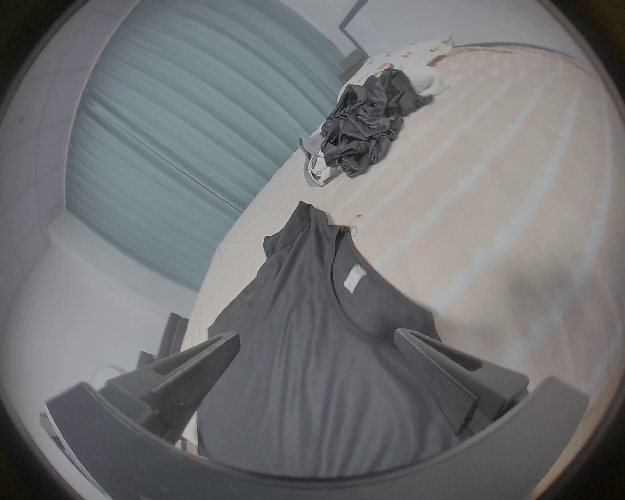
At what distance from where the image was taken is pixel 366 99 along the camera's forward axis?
11.71 inches

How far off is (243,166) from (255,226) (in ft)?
3.24

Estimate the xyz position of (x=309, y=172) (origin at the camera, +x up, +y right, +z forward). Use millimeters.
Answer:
(203, -9, 419)

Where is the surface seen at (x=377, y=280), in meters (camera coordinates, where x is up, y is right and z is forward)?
(-0.034, 0.073, 0.180)

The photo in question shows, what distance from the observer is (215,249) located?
72.84 inches

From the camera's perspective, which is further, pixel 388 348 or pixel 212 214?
pixel 212 214

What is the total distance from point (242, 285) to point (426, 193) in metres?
0.50

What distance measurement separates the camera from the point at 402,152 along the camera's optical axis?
255mm

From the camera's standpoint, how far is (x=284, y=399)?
0.577 feet

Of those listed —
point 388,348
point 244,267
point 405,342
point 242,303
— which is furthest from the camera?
point 244,267

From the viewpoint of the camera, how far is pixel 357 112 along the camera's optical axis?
0.989ft

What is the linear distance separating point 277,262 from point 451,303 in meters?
0.31

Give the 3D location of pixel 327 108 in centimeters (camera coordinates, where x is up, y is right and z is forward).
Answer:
(123.9, 13.5, 120.8)

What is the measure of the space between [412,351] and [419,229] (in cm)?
14.6

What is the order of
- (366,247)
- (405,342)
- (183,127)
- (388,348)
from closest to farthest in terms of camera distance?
(405,342) → (388,348) → (366,247) → (183,127)

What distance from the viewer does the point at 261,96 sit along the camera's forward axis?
1.05 m

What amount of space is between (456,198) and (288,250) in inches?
11.66

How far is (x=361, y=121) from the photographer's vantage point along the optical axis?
0.30 m

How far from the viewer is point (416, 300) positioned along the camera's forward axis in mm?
140

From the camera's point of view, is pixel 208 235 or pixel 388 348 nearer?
pixel 388 348

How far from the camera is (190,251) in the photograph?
1.81m

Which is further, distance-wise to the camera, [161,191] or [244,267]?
[161,191]

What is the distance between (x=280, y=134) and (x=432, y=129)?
1.40m
